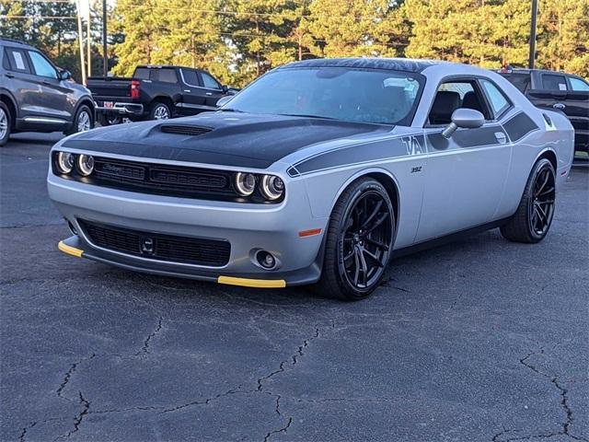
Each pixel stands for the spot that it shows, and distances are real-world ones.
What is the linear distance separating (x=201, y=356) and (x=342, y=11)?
55.2 metres

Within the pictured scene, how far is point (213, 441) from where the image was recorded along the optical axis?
9.55ft

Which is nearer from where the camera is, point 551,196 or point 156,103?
point 551,196

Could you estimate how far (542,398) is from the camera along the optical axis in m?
3.48

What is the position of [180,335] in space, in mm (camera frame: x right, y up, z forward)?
(-579, -584, 4039)

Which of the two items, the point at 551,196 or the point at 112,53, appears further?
the point at 112,53

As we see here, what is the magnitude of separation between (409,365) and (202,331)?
42.8 inches

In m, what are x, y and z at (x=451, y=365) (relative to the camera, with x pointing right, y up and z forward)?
(0.76, -0.69, 3.82)

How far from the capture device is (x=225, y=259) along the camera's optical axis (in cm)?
442

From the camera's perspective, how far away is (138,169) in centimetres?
449

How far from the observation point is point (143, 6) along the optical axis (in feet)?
215

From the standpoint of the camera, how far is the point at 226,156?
4332 millimetres

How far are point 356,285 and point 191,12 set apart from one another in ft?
190

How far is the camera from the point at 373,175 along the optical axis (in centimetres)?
484

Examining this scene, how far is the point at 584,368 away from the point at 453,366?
2.18 feet

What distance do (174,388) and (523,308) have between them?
96.2 inches

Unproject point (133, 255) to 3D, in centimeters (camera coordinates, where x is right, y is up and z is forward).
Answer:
(-93, -20, 461)

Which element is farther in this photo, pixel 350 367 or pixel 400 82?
pixel 400 82

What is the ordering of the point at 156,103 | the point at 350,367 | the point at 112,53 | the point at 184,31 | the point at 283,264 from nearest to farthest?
1. the point at 350,367
2. the point at 283,264
3. the point at 156,103
4. the point at 184,31
5. the point at 112,53

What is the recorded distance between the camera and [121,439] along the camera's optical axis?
2.90m

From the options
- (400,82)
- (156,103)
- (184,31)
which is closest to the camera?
(400,82)

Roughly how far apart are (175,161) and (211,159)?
206 mm

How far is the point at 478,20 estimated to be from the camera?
1970 inches
